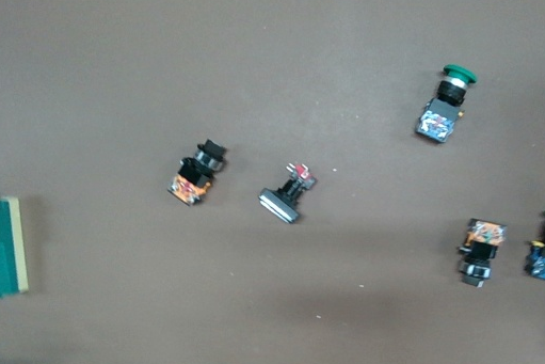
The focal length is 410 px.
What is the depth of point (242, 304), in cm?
52.6
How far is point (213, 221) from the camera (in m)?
0.509
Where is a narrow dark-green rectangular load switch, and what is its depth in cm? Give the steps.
Pixel: (4, 260)
Opposite edges: (4, 198), (4, 296)
Span in the image = 296 − 198 = 98 px
Real span ≈ 12.4 cm
Distance = focal length × real span / span in the image = 410 × 12.4 / 98 = 51.9 cm
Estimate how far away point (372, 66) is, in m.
0.464
